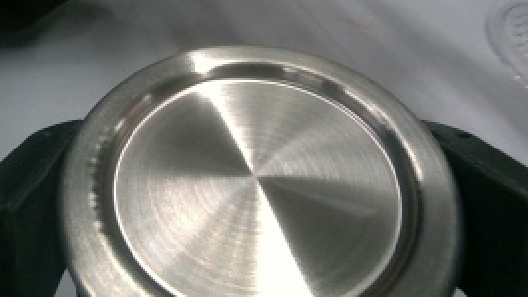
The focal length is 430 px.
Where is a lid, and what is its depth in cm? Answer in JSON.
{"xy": [262, 208], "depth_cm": 7.1}
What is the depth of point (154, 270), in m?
0.064
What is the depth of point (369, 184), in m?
0.073
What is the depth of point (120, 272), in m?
0.063
